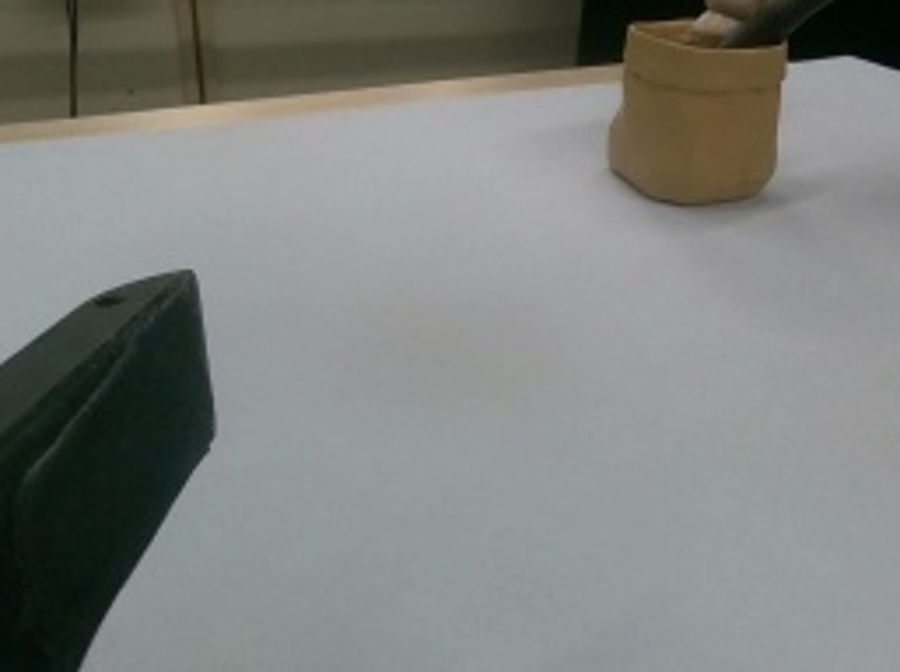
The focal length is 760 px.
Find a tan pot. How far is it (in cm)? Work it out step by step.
Position in the image: (691, 138)
Opposite edges: (623, 106), (777, 122)
Span in pixels = sqrt((777 - 623)^2 + (122 - 106)^2) = 155 px
True span: about 7.4 cm
Depth = focal length * true span / span in pixels = 760 * 7.4 / 155 = 36.3 cm
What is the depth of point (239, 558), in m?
0.178
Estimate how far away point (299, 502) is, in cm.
19.4
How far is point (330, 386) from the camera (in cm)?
23.4
